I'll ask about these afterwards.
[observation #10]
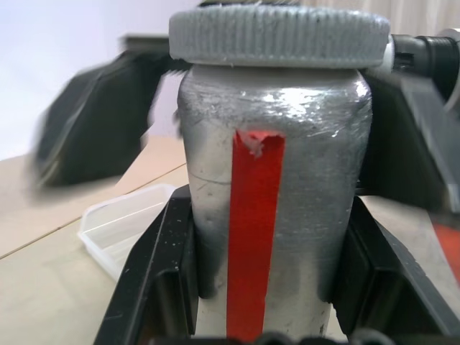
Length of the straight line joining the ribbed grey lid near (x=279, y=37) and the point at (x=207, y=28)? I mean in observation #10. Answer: around 1.4 centimeters
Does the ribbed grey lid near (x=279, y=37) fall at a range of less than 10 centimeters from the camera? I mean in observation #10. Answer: yep
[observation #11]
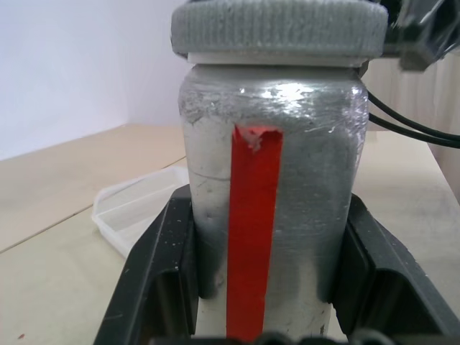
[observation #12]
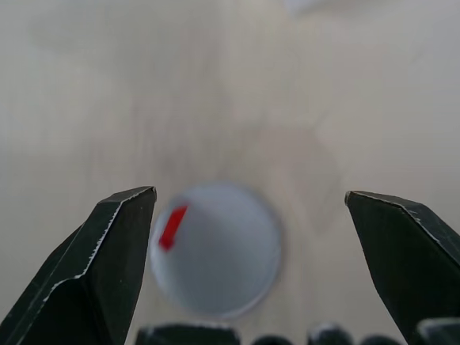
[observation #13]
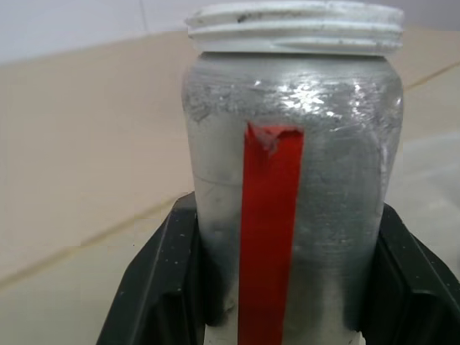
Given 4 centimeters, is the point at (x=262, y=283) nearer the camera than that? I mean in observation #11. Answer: nope
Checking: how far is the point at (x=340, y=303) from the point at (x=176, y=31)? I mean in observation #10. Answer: around 7.6 centimeters
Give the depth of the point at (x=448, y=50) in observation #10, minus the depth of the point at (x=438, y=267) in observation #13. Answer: 12.2 centimeters
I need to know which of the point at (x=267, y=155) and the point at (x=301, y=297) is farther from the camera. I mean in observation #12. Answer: the point at (x=267, y=155)
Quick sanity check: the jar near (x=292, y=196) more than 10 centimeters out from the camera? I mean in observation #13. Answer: nope
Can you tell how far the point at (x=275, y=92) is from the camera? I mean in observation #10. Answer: around 5.5 centimeters
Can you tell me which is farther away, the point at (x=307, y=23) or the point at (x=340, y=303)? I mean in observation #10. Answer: the point at (x=340, y=303)
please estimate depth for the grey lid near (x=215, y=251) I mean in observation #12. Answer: around 12.2 centimeters
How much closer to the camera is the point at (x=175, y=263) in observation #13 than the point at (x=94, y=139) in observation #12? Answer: 8.0 centimeters
